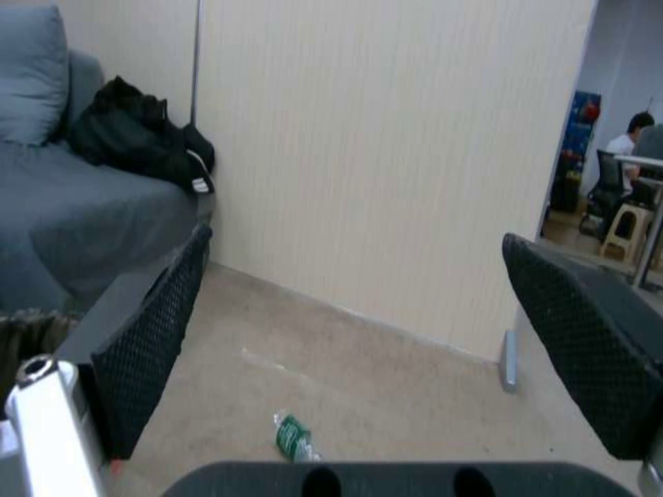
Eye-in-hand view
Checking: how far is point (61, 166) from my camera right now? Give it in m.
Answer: The distance from the camera to point (61, 166) is 1.03 m.
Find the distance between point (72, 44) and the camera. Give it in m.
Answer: The depth of point (72, 44) is 1.41 m.
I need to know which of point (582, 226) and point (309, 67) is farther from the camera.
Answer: Of point (582, 226) and point (309, 67), the one with the larger depth is point (582, 226).
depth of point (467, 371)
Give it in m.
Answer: Point (467, 371) has a depth from the camera of 1.16 m.
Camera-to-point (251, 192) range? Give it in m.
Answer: Point (251, 192) is at a depth of 1.35 m.
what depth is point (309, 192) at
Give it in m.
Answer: The range from the camera to point (309, 192) is 1.30 m.
